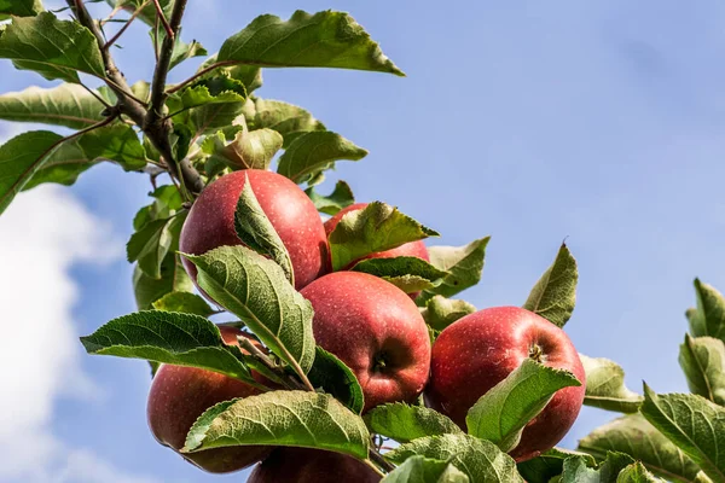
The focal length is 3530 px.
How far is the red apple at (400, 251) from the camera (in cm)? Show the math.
Endpoints: (324, 222), (429, 261)
Actual span ≈ 5.2 cm
Span in pixels = √((429 - 324)² + (261 - 222)²) = 112 px
Distance from the camera = focal length · actual span / span in pixels = 3530 · 5.2 / 112 = 163.9 cm
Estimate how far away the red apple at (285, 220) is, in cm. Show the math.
Endpoints: (186, 217), (330, 262)
Actual span ≈ 6.8 cm
Span in pixels = √((330 - 186)² + (262 - 217)²) = 151 px
Distance from the camera = focal length · actual span / span in pixels = 3530 · 6.8 / 151 = 159.0 cm
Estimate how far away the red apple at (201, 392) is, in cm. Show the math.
Endpoints: (220, 326), (219, 474)
Actual span ≈ 6.5 cm
Span in pixels = √((220 - 219)² + (474 - 326)²) = 148 px
Distance from the camera = focal length · actual span / span in pixels = 3530 · 6.5 / 148 = 155.0 cm
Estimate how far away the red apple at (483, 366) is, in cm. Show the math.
Endpoints: (438, 336), (577, 417)
Actual span ≈ 7.1 cm
Span in pixels = √((577 - 438)² + (417 - 336)²) = 161 px
Distance from the camera = focal length · actual span / span in pixels = 3530 · 7.1 / 161 = 155.7 cm
